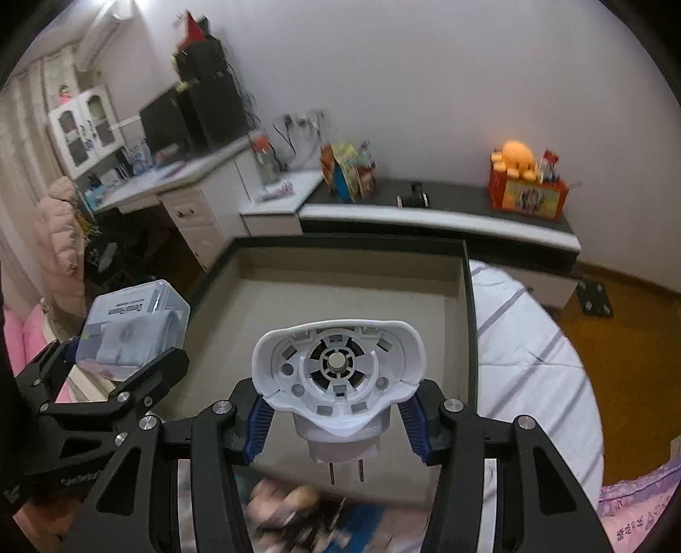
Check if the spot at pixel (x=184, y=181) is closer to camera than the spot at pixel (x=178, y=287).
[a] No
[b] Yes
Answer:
[b]
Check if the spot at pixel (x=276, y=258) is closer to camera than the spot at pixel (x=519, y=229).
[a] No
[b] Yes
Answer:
[b]
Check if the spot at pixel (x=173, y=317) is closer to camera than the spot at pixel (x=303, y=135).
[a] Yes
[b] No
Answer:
[a]
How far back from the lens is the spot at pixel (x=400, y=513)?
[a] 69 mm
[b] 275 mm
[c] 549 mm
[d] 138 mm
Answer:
[d]
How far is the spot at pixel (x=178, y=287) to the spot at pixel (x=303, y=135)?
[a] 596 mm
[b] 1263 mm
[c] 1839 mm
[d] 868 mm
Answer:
[b]
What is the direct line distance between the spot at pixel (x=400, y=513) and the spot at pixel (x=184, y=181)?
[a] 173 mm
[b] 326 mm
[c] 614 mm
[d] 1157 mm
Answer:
[d]
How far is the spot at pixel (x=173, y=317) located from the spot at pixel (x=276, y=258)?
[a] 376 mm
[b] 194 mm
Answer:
[b]
